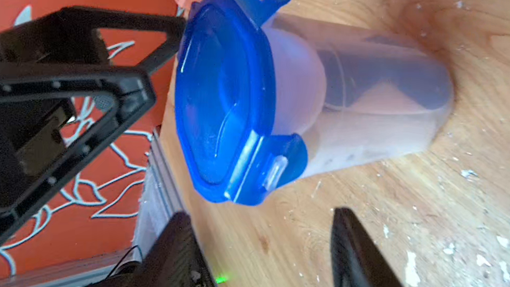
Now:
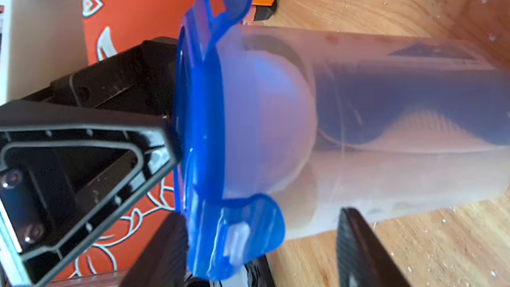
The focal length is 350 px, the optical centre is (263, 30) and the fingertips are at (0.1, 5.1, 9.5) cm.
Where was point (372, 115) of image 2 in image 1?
[360, 83]
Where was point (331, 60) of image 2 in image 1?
[330, 41]
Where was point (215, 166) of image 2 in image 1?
[269, 110]
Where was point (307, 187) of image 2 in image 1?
[313, 135]
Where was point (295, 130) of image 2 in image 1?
[313, 90]
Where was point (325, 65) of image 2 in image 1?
[328, 44]
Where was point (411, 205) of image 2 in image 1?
[372, 153]
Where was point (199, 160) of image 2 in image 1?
[259, 105]
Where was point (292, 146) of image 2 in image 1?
[311, 101]
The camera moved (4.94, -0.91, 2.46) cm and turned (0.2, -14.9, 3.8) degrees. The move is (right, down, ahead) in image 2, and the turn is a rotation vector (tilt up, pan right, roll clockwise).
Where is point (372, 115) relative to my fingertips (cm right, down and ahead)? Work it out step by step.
Same point in image 1: (360, 83)
Lens distortion: small
With the camera's turn undone = (360, 83) rotated by (-0.2, 14.9, -3.8) degrees = (472, 80)
Parallax in x = 472 - 372 = 100 px
Pixels from centre = 472 - 263 = 209 px
Depth = (focal length * move right - pixels from centre * move ahead) / parallax = (350 * 4.94 - 209 * 2.46) / 100 = (1729 - 514.14) / 100 = 1214.86 / 100 = 12.1 cm
Right of the camera ~ 3.8 cm
Down from the camera ~ 2.8 cm
From the fingertips = (right, down, depth) - fingertips = (3.8, 2.8, 12.1) - (0.1, 5.1, 9.5) = (3.7, -2.3, 2.6) cm
Would the fingertips close on that exact spot? no
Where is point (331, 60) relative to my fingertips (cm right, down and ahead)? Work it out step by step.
Same point in image 1: (330, 41)
Lens distortion: small
With the camera's turn undone = (330, 41) rotated by (-0.2, 14.9, -3.8) degrees = (432, 35)
Parallax in x = 432 - 331 = 101 px
Pixels from centre = 432 - 263 = 169 px
Depth = (focal length * move right - pixels from centre * move ahead) / parallax = (350 * 4.94 - 169 * 2.46) / 101 = (1729 - 415.74) / 101 = 1313.26 / 101 = 13.0 cm
Right of the camera = (x - centre x) * depth / focal length = (331 - 263) * 13.0 / 350 = 2.5 cm
Down from the camera = (y - centre y) * depth / focal length = (60 - 30) * 13.0 / 350 = 1.1 cm
From the fingertips = (right, down, depth) - fingertips = (2.5, 1.1, 13.0) - (0.1, 5.1, 9.5) = (2.4, -4.0, 3.5) cm
Would the fingertips close on that exact spot? no
